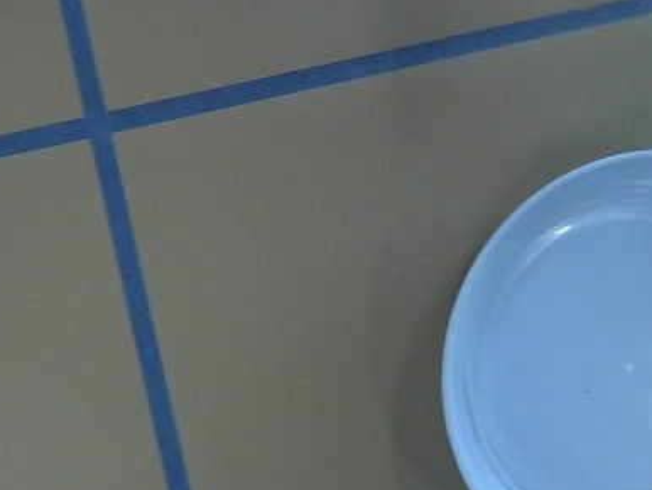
**Question:** Is the point at column 86, row 343 out past 20 centimetres from the camera? True or false?
**Answer:** true

**Question:** What depth would a depth sensor at the camera report for the point at column 211, row 310, in cm? Roughly is fine.
**Answer:** Estimated at 35 centimetres.

**Question:** I want to know how far the point at column 646, row 137 is from the camera. Use cm. Roughly is fine.
**Answer:** 40 centimetres.

**Question:** From where this photo was taken, how far away is the point at column 372, row 367, in cm? Roughly is fine.
**Answer:** 37 centimetres, roughly.

**Question:** Report the depth value at the point at column 602, row 350. Use cm. Roughly is fine.
**Answer:** The camera is 38 centimetres from the point at column 602, row 350.

**Question:** How much distance lies between the point at column 646, row 137 and the point at column 372, row 367, point to point, in cm? Roughly is fine.
**Answer:** Just about 17 centimetres.

**Question:** Depth reading at the point at column 541, row 462, in cm? Roughly is fine.
**Answer:** Estimated at 37 centimetres.

**Question:** Less than 77 centimetres from the camera: is that where the point at column 620, row 12 is? True or false?
**Answer:** true

